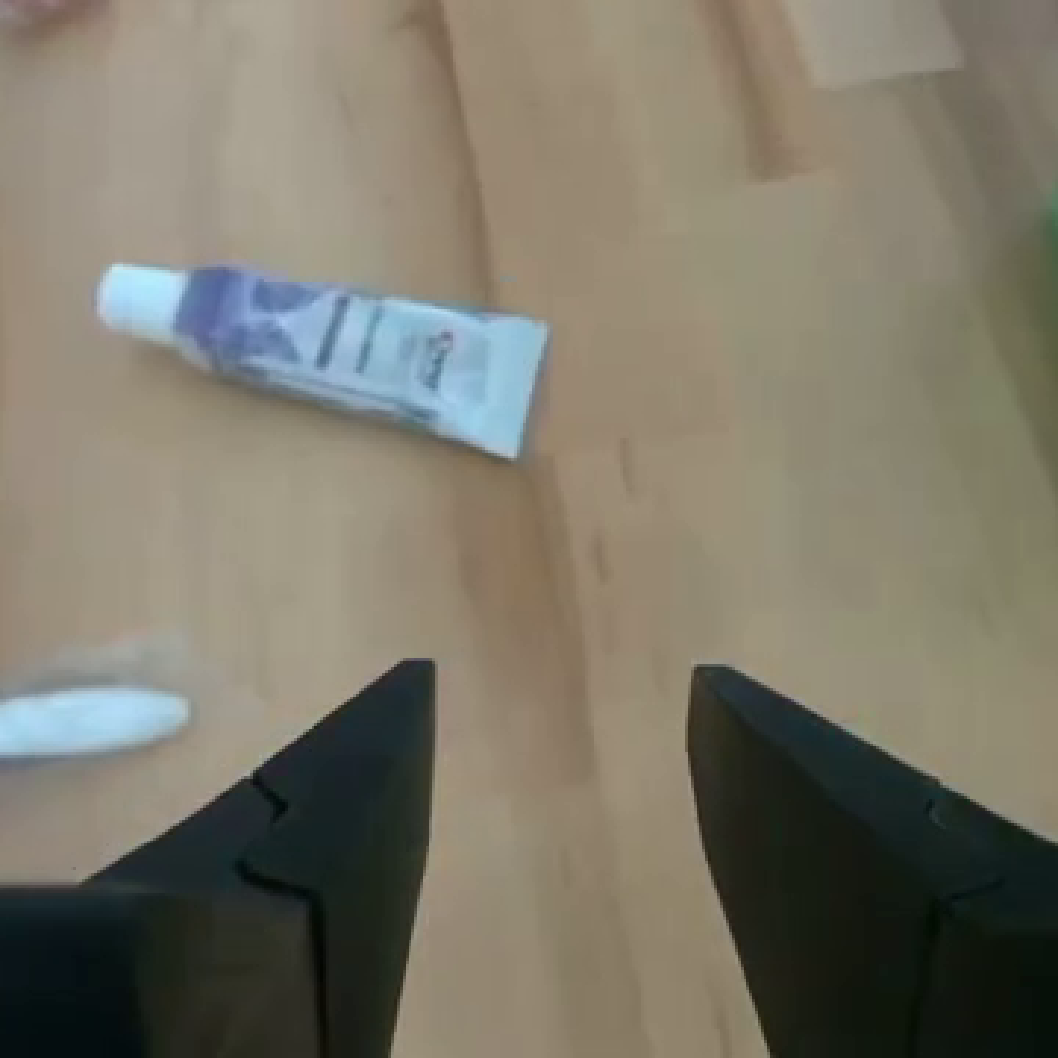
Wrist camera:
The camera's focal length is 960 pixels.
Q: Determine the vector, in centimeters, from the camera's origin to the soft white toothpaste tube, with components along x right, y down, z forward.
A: (-3.6, -4.1, 21.4)
